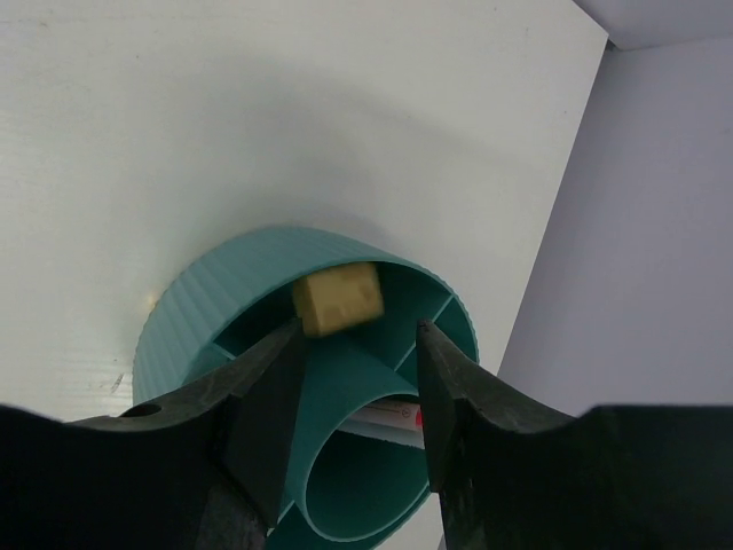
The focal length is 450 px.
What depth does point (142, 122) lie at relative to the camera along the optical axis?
197mm

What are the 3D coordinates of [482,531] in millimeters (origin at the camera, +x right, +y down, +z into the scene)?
(17, 41, 71)

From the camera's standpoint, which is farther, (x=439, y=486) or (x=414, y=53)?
(x=414, y=53)

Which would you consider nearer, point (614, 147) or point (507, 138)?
point (507, 138)

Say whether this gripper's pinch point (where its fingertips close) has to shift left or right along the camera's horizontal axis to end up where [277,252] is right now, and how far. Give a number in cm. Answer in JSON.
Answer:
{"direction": "left", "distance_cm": 3.5}

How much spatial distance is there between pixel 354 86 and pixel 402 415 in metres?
0.17

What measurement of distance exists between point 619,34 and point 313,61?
266 millimetres

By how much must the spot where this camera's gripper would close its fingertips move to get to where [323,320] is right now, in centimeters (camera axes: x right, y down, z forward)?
(-1.4, -0.1, 1.8)

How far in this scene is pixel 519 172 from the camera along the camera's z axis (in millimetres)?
338

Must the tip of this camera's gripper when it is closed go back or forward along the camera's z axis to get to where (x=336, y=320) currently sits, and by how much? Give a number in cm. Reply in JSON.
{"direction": "forward", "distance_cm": 2.0}

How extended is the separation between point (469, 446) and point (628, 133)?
376 mm

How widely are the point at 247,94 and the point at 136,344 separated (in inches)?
5.30

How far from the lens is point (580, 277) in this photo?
0.38 m

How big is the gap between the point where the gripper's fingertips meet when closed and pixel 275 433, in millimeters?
49

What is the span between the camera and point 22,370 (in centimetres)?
19.8

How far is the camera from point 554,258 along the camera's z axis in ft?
1.31

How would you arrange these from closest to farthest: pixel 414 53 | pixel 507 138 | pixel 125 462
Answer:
pixel 125 462, pixel 414 53, pixel 507 138

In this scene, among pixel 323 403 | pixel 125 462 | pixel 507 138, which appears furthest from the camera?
pixel 507 138

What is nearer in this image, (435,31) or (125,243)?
(125,243)

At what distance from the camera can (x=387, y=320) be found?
0.21m

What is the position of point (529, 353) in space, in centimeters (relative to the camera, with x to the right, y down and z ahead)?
(13.9, 7.4, 40.7)

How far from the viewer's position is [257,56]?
8.48 inches

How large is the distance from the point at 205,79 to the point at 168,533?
19.8cm

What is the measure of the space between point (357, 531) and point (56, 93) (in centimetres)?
21.0

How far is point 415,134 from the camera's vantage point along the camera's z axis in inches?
10.93

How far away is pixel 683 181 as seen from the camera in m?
0.33

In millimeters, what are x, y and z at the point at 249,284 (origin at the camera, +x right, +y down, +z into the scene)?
(-46, 5, 164)
